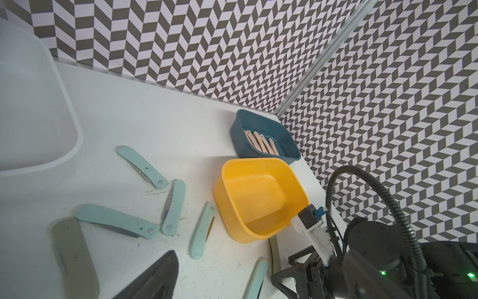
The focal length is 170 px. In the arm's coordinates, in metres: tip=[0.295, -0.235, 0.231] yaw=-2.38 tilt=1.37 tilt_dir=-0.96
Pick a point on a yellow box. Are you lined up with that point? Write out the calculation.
Yellow box: at (259, 193)
Where the gripper would land, going straight down: below the picture
Gap right in the picture ~ 0.165 m
Gap up in the picture ~ 0.244 m
Picture right, in the arm's axes = (cos(yaw), sin(yaw)) = (cos(-2.38), sin(-2.38)) = (-0.724, -0.690)
Picture up, in the arm's axes = (-sin(yaw), cos(yaw)) = (0.690, -0.724)
Move = gap right * picture right + gap up * picture up = 0.165 * (-0.724, -0.690) + 0.244 * (0.690, -0.724) = (0.049, -0.291) m
Target = tip + move = (0.295, -0.235) + (0.049, -0.291) = (0.344, -0.526) m
Length of the move = sqrt(0.049**2 + (-0.291)**2) = 0.295 m
Lined up (within 0.02 m)? 0.295 >= 0.02, so no
